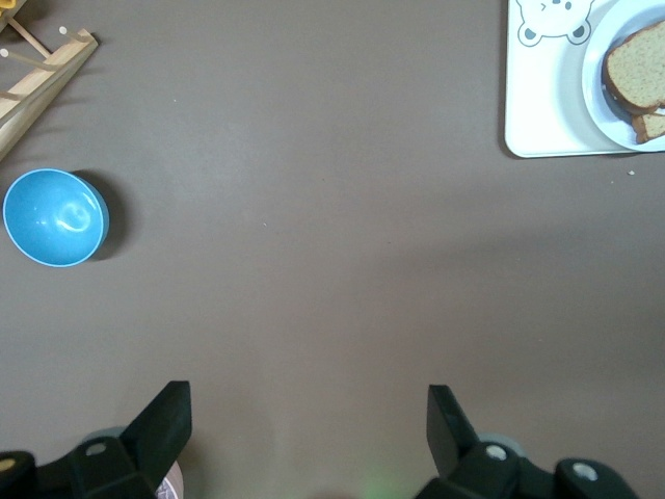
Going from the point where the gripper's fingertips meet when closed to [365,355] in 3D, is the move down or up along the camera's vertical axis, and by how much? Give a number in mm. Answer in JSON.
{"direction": "down", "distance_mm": 100}

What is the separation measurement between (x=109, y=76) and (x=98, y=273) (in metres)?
0.289

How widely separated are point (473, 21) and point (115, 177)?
55.9 centimetres

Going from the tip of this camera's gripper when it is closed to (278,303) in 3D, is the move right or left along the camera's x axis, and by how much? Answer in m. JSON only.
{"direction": "left", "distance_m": 0.078}

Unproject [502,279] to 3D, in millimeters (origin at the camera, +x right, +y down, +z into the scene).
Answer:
(262, 39, 632)

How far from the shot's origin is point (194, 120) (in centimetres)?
57.5

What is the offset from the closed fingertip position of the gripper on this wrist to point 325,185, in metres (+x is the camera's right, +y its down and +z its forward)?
(-0.004, -0.164, 0.434)

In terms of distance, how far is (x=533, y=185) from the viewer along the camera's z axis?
23.86 inches

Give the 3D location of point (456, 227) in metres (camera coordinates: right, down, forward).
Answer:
(0.185, -0.041, 0.615)

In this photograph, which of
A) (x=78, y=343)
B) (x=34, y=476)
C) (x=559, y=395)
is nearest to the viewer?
(x=34, y=476)

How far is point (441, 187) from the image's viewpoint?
60.3 centimetres

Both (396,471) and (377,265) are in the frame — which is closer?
(377,265)

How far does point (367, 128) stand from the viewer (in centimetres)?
58.4

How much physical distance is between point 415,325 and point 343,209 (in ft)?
0.715

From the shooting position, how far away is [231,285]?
0.622m

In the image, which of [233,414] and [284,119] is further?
[233,414]

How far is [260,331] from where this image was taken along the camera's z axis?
2.090 feet

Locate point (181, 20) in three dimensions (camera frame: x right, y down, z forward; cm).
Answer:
(-21.3, -32.2, 55.0)

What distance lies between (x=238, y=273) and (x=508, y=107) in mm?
469

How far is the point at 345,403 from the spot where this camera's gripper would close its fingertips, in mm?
535

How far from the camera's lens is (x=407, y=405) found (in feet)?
2.195

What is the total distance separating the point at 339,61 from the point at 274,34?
9.6 cm

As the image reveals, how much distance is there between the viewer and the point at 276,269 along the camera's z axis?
2.032 ft

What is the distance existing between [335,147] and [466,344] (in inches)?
14.77

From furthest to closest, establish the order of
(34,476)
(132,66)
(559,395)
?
1. (559,395)
2. (132,66)
3. (34,476)

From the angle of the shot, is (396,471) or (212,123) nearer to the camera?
(212,123)

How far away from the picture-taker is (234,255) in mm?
613
